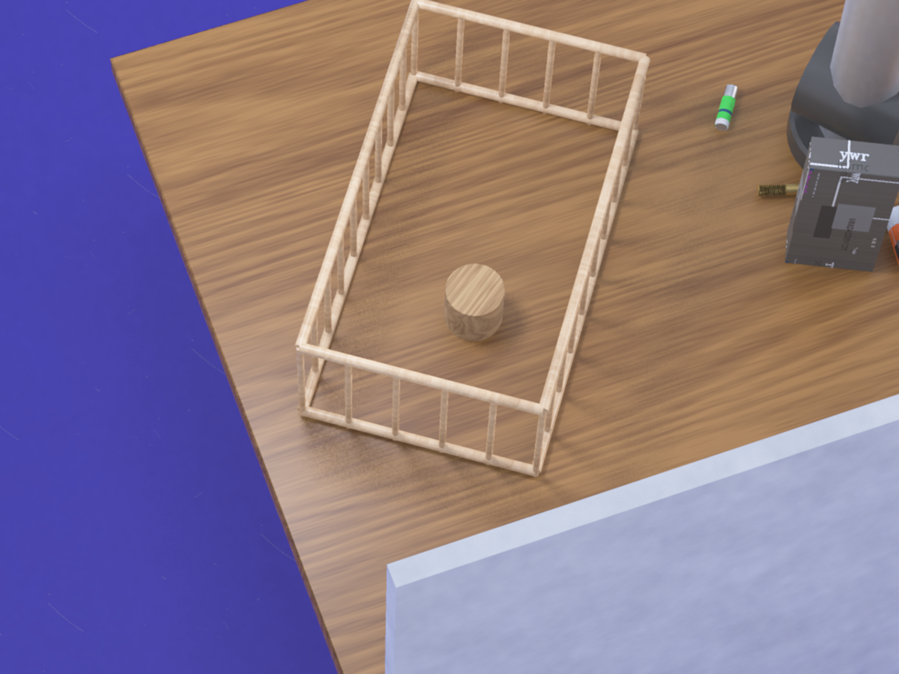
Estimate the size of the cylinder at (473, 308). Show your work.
Actual size ≈ 7.9 cm
Edge pixels: (472, 341), (476, 264)
Size in the image = sqrt((476 - 472)^2 + (341 - 264)^2) = 77 px
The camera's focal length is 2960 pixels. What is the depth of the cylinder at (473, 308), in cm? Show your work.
Distance = focal length * actual size / size in the image = 2960 * 7.9 / 77 = 303.7 cm
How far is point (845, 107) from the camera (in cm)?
298.8
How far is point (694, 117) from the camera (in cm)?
311.6
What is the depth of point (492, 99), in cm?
311.2
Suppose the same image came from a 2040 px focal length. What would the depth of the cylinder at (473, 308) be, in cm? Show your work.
Distance = focal length * actual size / size in the image = 2040 * 7.9 / 77 = 209.3 cm
